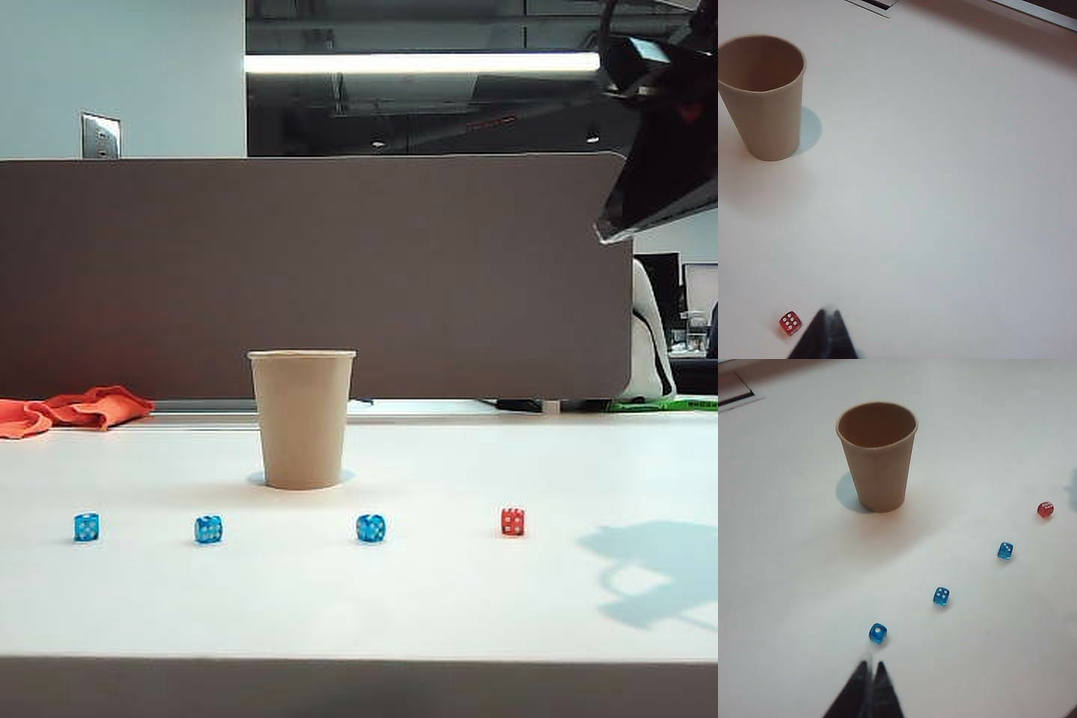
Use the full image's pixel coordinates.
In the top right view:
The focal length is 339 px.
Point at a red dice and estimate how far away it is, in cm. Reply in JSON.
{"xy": [791, 322], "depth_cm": 23.6}
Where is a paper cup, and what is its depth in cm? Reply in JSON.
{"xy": [762, 96], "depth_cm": 25.4}
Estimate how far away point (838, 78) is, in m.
0.406
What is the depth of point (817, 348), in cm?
8.0
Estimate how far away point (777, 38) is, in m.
0.287
